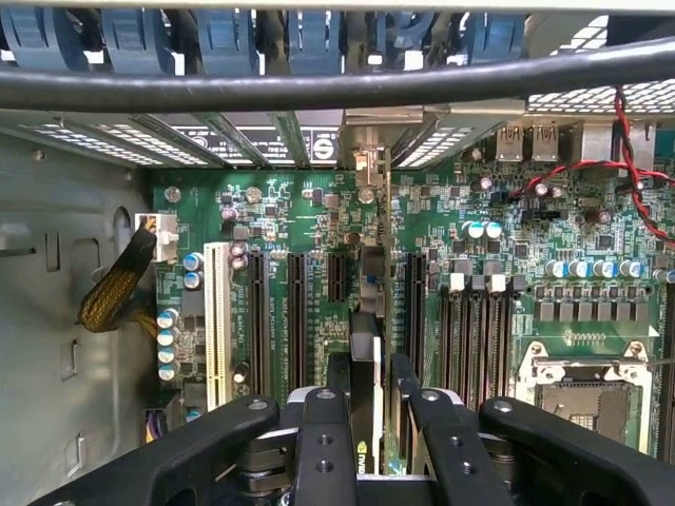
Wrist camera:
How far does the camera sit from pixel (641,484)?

About 72 mm.

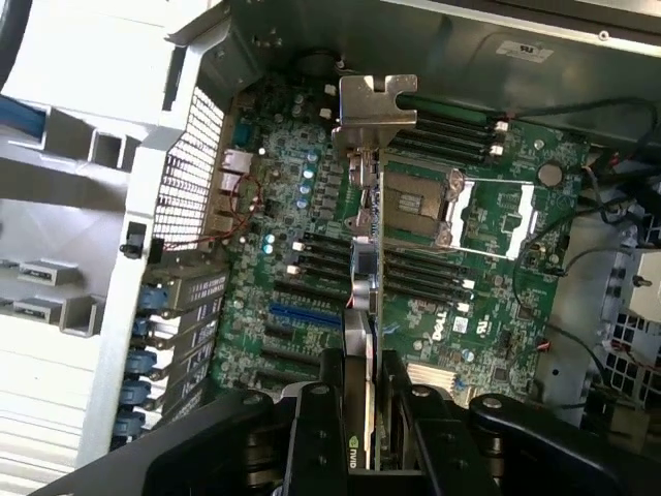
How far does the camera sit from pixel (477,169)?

About 351 mm.

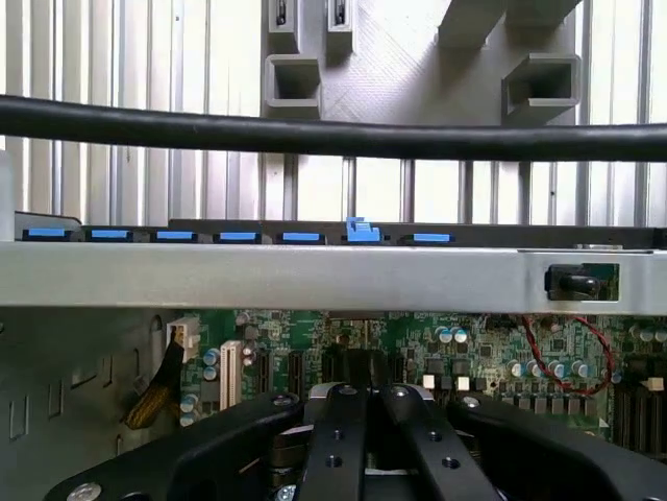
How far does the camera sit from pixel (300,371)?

About 253 mm.

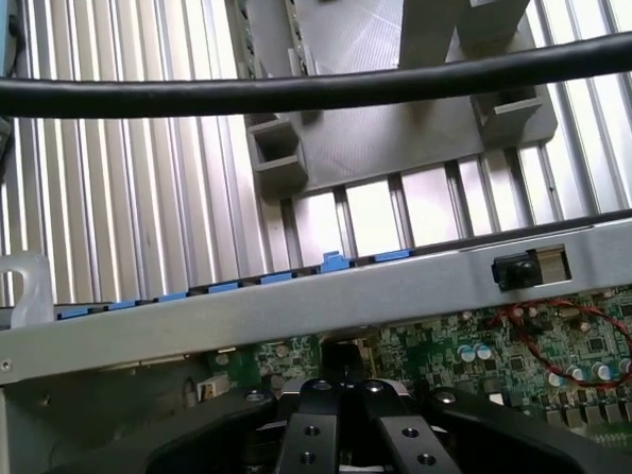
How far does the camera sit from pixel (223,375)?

About 274 mm.

